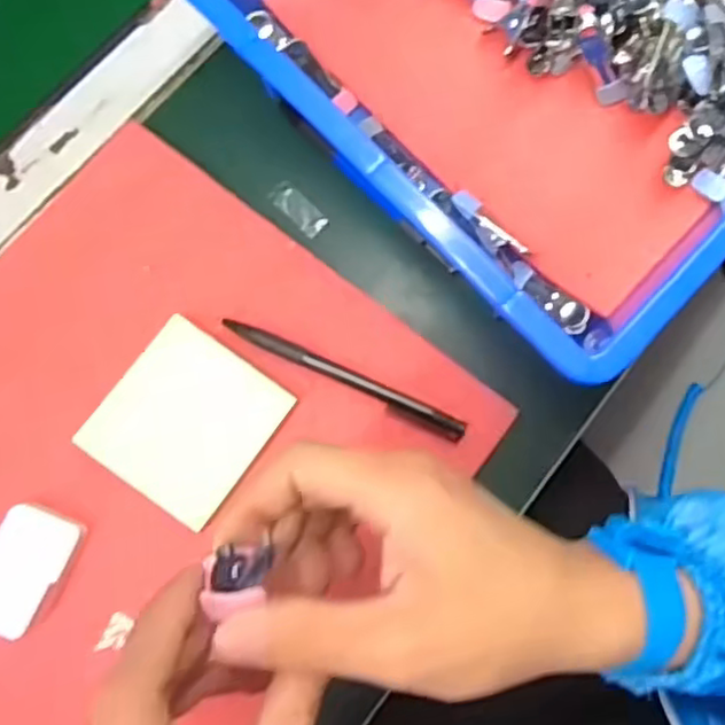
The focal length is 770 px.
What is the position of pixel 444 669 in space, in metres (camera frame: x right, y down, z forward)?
(0.030, 0.100, 0.274)

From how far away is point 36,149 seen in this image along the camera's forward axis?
1.468ft

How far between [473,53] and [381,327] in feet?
0.544

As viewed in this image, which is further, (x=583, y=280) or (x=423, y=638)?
(x=583, y=280)

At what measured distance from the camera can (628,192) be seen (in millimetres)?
408

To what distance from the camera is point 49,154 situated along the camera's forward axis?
0.447 meters

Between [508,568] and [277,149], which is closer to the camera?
[508,568]

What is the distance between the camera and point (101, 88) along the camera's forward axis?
0.447 metres

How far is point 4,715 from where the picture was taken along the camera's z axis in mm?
443

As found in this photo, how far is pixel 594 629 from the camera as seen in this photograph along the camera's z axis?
280 mm

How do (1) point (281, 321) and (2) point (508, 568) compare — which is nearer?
(2) point (508, 568)

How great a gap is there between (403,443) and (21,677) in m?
0.217

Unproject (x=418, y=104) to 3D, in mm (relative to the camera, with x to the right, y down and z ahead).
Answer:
(32, -147, 425)

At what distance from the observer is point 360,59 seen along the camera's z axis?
42.6 cm

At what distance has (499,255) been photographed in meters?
0.408

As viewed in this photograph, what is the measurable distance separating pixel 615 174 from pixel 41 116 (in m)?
0.321

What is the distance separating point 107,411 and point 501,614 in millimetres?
225

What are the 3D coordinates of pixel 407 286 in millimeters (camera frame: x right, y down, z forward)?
(28, -47, 459)

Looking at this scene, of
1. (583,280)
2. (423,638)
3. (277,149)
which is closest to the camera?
(423,638)

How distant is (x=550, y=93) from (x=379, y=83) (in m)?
0.099

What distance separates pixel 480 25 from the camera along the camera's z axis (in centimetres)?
41.6

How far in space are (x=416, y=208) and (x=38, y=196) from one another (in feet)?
0.725

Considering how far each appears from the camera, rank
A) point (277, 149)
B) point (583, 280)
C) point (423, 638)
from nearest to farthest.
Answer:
1. point (423, 638)
2. point (583, 280)
3. point (277, 149)
